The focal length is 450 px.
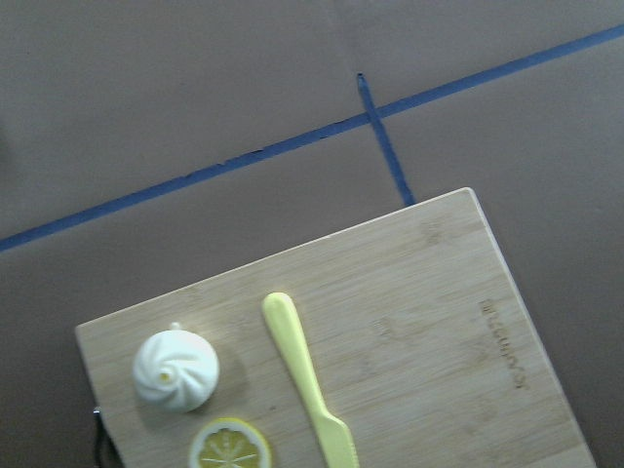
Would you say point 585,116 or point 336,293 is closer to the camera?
point 336,293

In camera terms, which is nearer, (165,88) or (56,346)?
(56,346)

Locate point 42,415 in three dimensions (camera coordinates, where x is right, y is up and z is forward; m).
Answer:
(-0.212, -0.141, 0.355)

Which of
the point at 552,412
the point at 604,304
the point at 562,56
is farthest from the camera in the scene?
the point at 562,56

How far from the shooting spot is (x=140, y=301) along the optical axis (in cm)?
36.5

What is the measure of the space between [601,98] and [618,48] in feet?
0.162

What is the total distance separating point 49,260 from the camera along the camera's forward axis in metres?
0.372

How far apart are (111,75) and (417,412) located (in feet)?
1.223

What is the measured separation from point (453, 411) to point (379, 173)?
0.630 feet

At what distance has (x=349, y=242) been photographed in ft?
1.154

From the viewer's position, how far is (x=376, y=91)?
38.4 cm

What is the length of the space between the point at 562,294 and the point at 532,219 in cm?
6.3

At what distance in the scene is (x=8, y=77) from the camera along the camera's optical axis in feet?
1.294

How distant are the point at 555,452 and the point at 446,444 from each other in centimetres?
7.9

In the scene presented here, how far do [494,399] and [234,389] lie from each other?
192mm

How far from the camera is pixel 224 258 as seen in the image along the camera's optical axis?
0.368 metres

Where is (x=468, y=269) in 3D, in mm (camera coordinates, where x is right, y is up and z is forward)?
(119, -25, 346)

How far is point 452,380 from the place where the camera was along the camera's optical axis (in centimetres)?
33.6

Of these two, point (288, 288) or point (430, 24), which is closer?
point (288, 288)

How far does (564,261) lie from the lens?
36.1 cm

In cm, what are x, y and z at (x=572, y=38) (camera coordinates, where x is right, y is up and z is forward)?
(22.2, 16.9, 38.6)

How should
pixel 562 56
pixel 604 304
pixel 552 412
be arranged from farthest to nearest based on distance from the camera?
pixel 562 56 → pixel 604 304 → pixel 552 412

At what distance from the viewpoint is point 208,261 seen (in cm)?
36.8
